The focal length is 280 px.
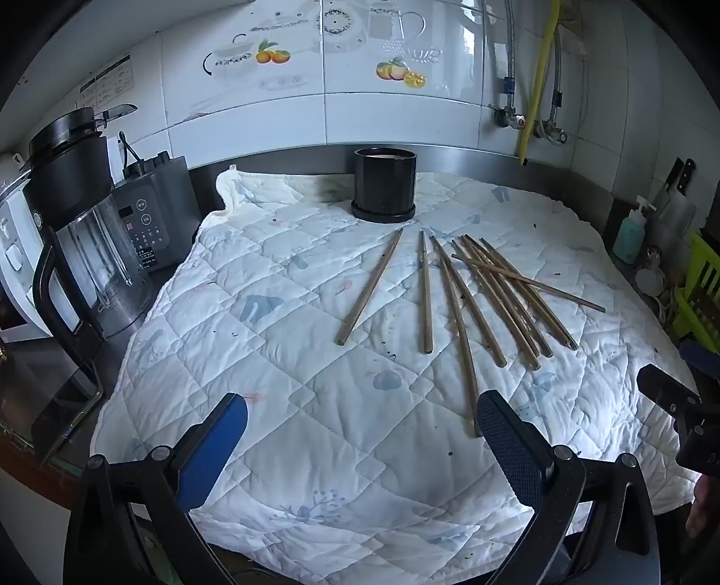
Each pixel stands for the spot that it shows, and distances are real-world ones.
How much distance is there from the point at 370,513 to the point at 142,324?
0.322 m

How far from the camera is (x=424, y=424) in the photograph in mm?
189

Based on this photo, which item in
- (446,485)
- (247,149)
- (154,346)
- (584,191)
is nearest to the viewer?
(446,485)

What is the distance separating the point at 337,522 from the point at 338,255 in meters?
0.300

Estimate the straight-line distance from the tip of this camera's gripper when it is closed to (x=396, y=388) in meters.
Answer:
0.091

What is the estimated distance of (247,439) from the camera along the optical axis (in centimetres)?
17.8

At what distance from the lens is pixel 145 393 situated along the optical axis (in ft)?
0.642

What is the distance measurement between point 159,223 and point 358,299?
317 mm

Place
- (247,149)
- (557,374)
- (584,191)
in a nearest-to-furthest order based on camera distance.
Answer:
(557,374) → (247,149) → (584,191)

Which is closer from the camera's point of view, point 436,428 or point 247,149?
point 436,428

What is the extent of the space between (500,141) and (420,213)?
0.994 feet

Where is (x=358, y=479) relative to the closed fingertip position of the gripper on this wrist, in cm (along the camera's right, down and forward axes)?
(-0.1, 7.7, 3.2)

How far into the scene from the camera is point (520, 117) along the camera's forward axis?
15.06 inches

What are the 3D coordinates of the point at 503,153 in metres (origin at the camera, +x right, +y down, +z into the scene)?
(0.333, -0.372, 0.503)

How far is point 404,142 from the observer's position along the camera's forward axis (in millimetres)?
479

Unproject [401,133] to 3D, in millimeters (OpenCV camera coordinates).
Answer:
(81, -360, 469)

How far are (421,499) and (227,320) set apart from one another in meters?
0.244

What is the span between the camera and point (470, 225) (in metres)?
0.434

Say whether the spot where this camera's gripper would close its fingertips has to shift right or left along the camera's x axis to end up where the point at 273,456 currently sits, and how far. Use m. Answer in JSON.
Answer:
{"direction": "left", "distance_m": 0.062}

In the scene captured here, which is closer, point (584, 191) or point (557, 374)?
point (557, 374)

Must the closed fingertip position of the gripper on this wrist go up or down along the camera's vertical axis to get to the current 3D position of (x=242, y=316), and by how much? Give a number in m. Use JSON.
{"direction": "up", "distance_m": 0.031}

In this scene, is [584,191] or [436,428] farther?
[584,191]

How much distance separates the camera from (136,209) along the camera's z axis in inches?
11.06

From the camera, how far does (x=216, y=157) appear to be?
1.436ft

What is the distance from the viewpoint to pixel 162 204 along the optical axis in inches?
11.95

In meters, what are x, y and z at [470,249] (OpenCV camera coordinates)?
(0.157, -0.090, 0.369)

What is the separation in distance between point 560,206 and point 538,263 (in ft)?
1.095
